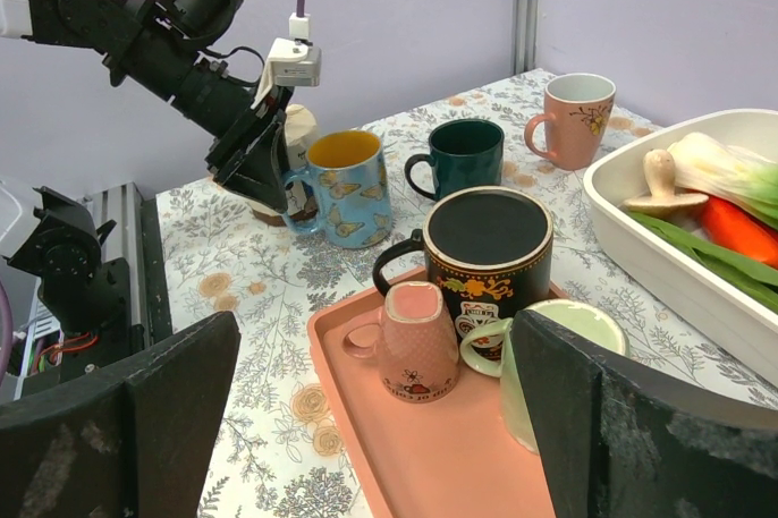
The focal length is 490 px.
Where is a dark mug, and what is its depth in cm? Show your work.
Pixel: (483, 237)
Edge pixels: (437, 202), (499, 318)
Apparent span = √((499 - 437)² + (318 - 202)²) = 132 px
Real span ≈ 10.9 cm
Distance from the camera = focal length · real span / apparent span = 490 · 10.9 / 132 = 40.5 cm
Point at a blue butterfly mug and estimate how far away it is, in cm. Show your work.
Pixel: (343, 172)
Edge pixels: (326, 136), (341, 246)
Apparent span = √((341 - 326)² + (246 - 136)²) = 111 px
Real span ≈ 12.7 cm
Distance from the camera = focal length · real span / apparent span = 490 · 12.7 / 111 = 56.1 cm
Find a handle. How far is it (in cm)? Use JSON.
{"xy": [487, 367], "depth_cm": 40.4}
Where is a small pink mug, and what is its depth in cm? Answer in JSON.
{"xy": [413, 348], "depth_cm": 36.7}
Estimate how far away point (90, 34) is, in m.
0.387
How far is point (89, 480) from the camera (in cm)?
7.4
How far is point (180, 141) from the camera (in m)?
0.783
